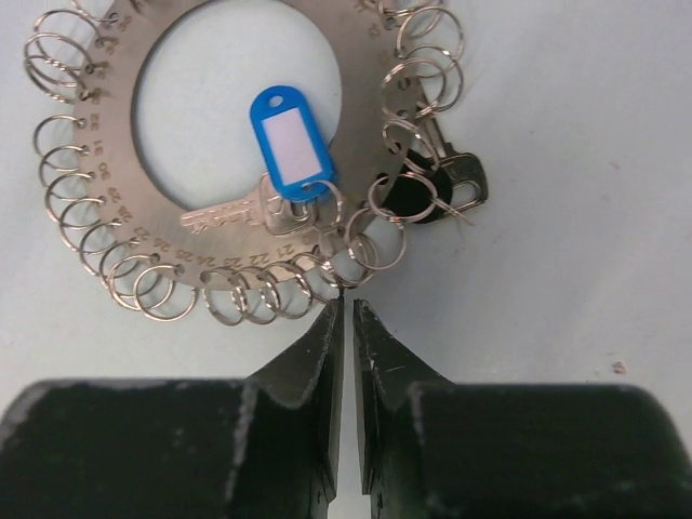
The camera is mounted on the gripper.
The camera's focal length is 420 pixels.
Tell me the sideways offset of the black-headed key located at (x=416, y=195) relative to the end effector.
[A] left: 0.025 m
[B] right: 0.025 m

B

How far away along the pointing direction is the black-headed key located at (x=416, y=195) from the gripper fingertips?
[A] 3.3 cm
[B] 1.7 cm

A

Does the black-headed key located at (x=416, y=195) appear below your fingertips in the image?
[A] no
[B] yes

A

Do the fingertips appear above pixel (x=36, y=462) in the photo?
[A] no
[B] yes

B

